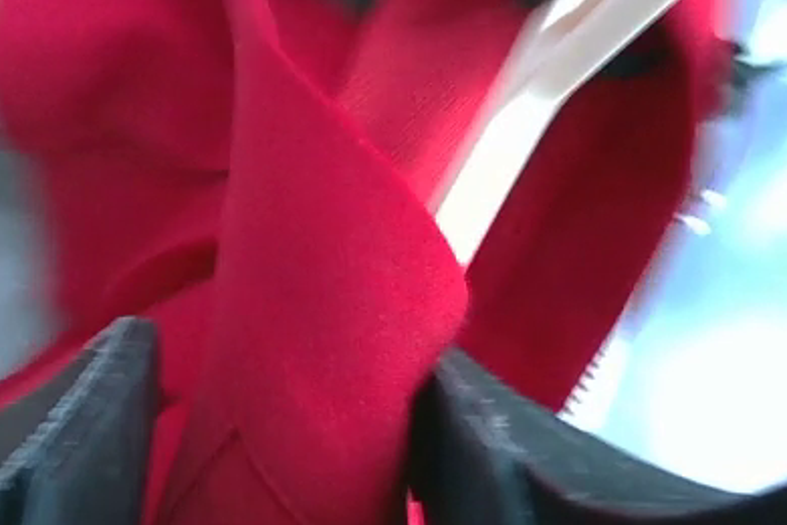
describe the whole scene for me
Red cloth fills most of the frame, folded and bunched up between two dark, ridged gripper fingers at the bottom. A pale, flat strip runs diagonally behind the fold at upper right. The right side is a very bright white-blue surface, and the background is blurry.
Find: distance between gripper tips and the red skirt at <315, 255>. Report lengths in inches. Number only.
1.5
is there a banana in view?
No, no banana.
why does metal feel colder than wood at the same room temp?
Metal conducts heat away from your skin faster than wood does.
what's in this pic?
A close-up of bunched red fabric between dark gripper fingers, with a pale strip of something behind it.
